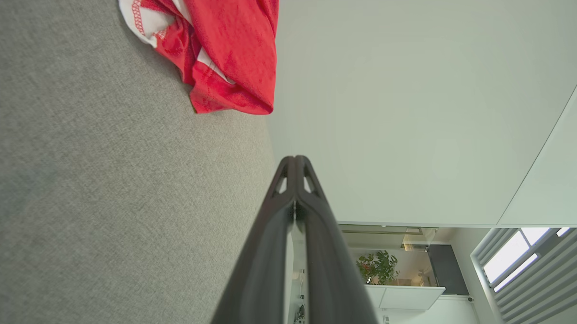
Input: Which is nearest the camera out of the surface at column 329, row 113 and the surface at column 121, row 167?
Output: The surface at column 121, row 167
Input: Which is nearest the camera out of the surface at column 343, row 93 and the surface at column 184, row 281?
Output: The surface at column 184, row 281
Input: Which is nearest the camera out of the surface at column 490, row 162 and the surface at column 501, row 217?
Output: The surface at column 490, row 162
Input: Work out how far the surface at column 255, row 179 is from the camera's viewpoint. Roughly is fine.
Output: 14 inches
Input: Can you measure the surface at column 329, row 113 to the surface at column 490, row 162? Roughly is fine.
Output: 23 inches
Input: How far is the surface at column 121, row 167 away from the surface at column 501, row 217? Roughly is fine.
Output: 53 inches
